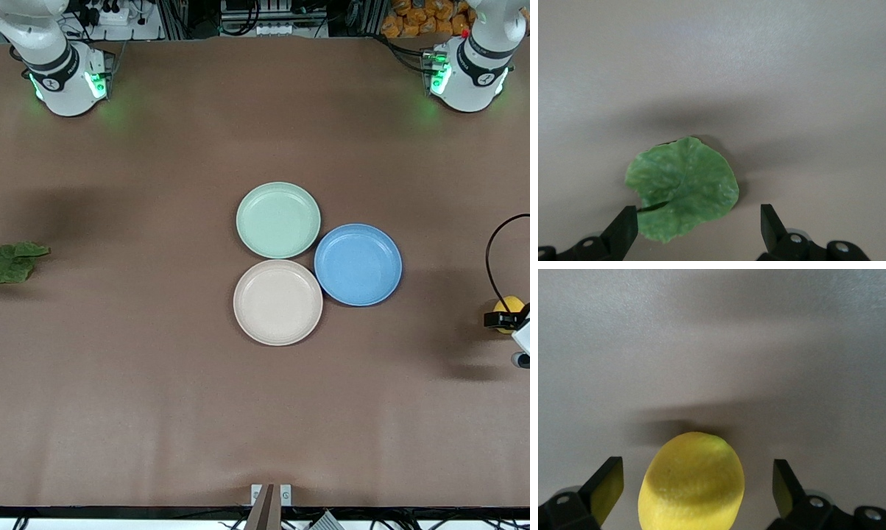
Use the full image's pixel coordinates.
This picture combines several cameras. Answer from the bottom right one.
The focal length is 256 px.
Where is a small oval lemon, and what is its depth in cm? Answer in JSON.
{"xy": [691, 480], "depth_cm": 13.6}
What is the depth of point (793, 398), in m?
0.18
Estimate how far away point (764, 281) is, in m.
0.16
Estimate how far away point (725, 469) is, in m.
0.14
